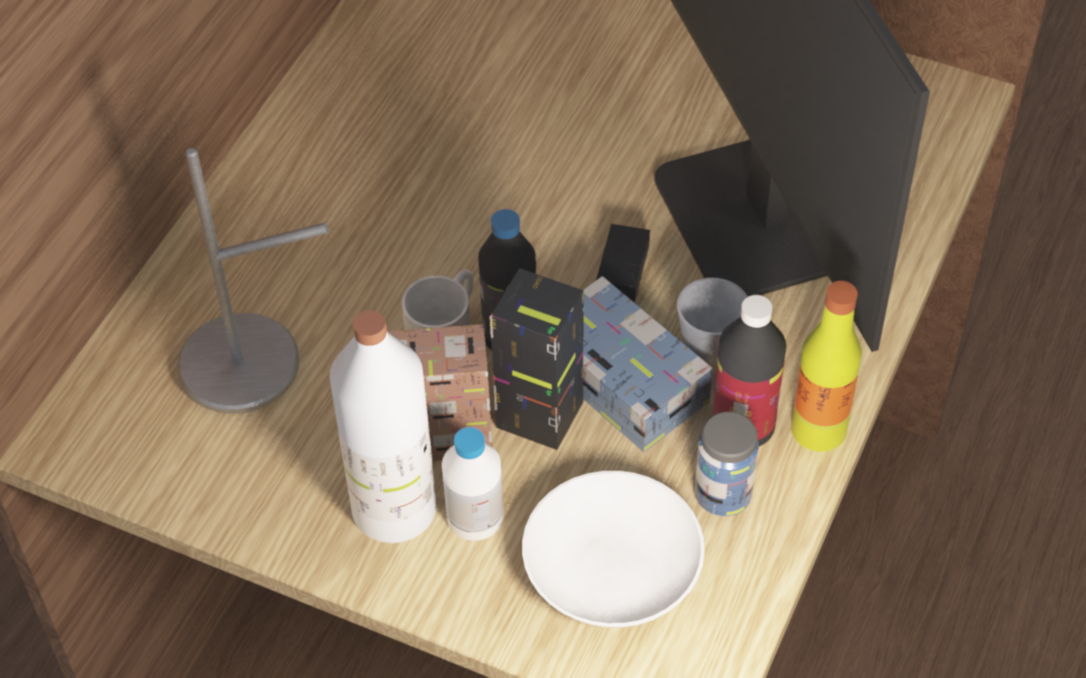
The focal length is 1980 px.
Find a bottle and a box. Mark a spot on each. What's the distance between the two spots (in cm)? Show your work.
Bottle: at (828, 374), depth ≈ 199.2 cm
Box: at (624, 258), depth ≈ 222.9 cm
Offset across the image ≈ 23.2 cm
Depth offset = 222.9 - 199.2 = 23.7 cm
Straight-line distance = √(offset across the image² + depth offset²) = √(23.2² + 23.7²) = 33.2 cm
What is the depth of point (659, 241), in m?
2.28
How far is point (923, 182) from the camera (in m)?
2.33
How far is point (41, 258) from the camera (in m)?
2.05
